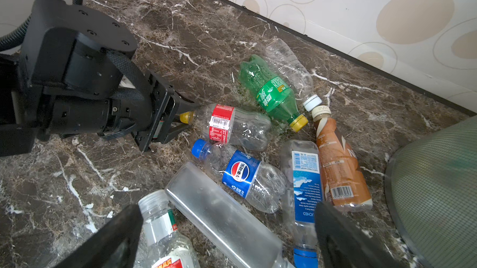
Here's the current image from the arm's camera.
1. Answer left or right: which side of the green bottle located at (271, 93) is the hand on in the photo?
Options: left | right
left
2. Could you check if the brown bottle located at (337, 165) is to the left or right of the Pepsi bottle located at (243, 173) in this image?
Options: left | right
right
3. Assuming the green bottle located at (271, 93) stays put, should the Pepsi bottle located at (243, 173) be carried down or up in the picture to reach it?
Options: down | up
up
